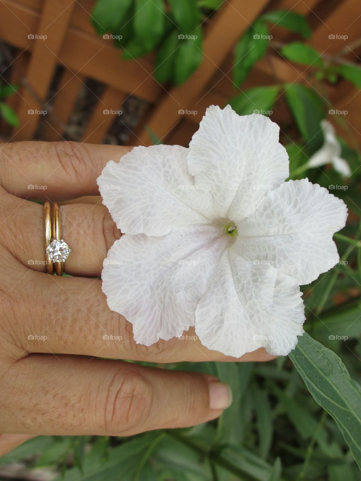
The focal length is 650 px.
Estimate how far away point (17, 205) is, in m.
0.19
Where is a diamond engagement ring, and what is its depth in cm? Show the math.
Pixel: (54, 239)
Edges: (48, 202), (58, 275)
Span in the image = √((58 − 48)² + (275 − 202)²) = 74 px
Actual span ≈ 2.1 cm
Distance = focal length × actual span / span in the image = 650 × 2.1 / 74 = 18.4 cm
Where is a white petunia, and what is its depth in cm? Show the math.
Pixel: (216, 238)
Edges: (207, 109), (237, 355)
Span in the image = √((237 − 207)² + (355 − 109)²) = 248 px
Actual span ≈ 6.2 cm
Distance = focal length × actual span / span in the image = 650 × 6.2 / 248 = 16.2 cm
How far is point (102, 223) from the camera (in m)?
0.18
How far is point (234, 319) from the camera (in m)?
0.16
